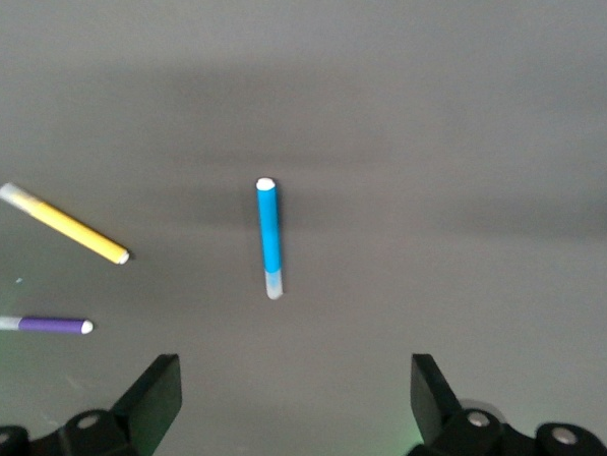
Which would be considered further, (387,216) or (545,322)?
(545,322)

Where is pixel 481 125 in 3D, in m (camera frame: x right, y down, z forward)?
(0.131, -0.075, 0.285)

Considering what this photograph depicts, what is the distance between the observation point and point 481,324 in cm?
39.2

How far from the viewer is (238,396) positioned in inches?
20.73

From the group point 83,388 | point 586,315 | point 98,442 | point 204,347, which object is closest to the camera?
point 98,442

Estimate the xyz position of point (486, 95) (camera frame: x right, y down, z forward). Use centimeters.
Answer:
(12.9, -9.4, 27.3)

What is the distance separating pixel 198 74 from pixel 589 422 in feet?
1.854

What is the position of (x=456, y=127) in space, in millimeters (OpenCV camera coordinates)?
(113, -74, 288)

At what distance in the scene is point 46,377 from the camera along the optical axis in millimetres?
570

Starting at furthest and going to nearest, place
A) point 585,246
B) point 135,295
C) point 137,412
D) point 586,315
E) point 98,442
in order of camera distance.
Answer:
1. point 135,295
2. point 586,315
3. point 585,246
4. point 137,412
5. point 98,442

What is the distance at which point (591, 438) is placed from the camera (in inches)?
3.60

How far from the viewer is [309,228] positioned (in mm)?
359

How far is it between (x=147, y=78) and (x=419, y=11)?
0.667ft

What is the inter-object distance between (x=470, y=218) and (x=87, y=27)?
331 mm

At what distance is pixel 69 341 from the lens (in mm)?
513

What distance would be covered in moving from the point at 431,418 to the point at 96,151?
0.343 metres

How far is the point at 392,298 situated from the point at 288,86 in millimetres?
225

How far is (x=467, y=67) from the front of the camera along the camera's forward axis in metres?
0.265

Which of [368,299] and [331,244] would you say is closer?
[331,244]

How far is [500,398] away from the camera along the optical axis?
1.483ft

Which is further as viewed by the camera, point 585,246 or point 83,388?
point 83,388

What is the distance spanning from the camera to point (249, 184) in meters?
0.344

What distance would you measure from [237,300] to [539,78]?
336 mm
